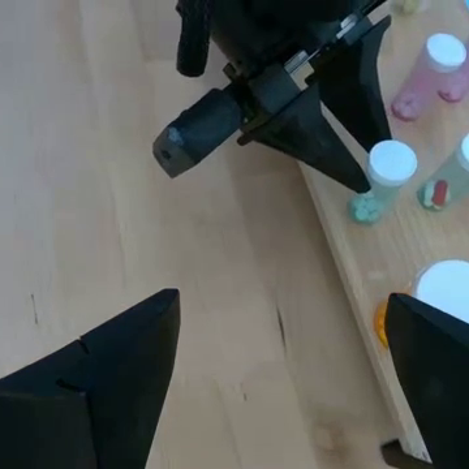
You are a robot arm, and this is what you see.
The physical length of the pink bottle at (440, 59) comes to roughly sixty-five millimetres.
The estimated width of the pink bottle at (440, 59) is twenty-two millimetres.
The pink bottle at (440, 59) appears at a camera distance of two hundred sixty-six millimetres.
